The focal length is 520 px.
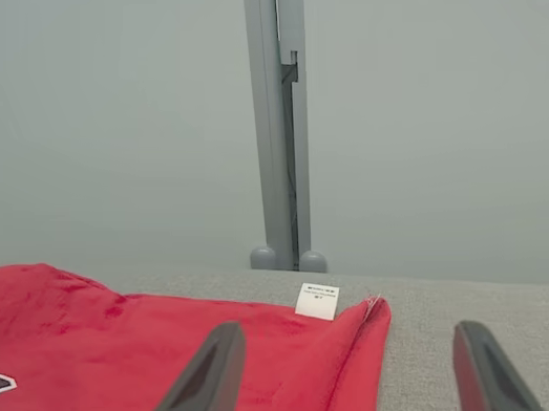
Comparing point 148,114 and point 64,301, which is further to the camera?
point 148,114

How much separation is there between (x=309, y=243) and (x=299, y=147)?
140 millimetres

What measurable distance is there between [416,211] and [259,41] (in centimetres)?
29.0

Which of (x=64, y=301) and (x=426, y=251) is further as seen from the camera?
(x=426, y=251)

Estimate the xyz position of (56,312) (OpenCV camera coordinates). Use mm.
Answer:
(-136, 68, 332)

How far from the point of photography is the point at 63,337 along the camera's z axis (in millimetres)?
314

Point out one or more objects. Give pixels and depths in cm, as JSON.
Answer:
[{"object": "grey post", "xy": [277, 69], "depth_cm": 69.0}]

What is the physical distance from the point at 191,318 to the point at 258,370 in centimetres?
6.7

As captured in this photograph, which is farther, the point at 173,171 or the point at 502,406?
the point at 173,171

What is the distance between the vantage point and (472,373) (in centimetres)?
8.5

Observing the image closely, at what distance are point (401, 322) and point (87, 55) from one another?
58.1 centimetres

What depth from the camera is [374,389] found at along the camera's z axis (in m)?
0.250

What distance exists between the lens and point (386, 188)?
0.686m

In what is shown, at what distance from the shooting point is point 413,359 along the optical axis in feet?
0.940

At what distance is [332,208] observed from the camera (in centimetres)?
71.7

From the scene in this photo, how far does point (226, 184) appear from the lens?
2.463 feet

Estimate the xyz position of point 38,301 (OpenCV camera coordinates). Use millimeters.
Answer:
(-146, 60, 332)

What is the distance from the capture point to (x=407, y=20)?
2.025 ft
